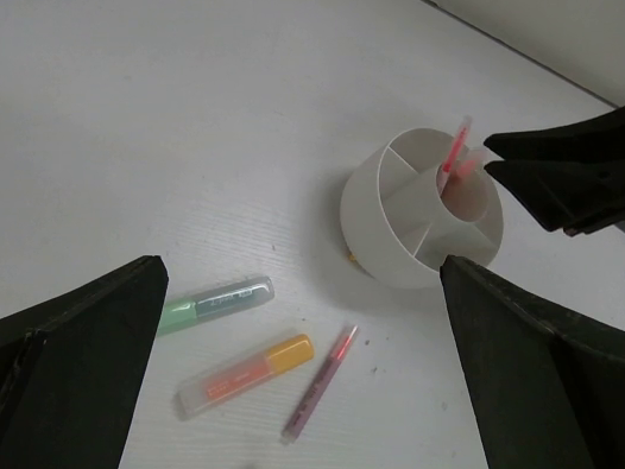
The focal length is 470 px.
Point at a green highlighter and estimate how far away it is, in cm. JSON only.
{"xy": [182, 314], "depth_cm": 37.1}
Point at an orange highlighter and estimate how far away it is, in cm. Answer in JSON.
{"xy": [208, 391], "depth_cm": 36.6}
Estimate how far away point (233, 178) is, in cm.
44.5
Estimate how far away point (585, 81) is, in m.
0.794
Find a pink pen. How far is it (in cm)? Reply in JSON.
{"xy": [330, 367], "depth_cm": 42.4}
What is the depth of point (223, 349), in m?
0.393
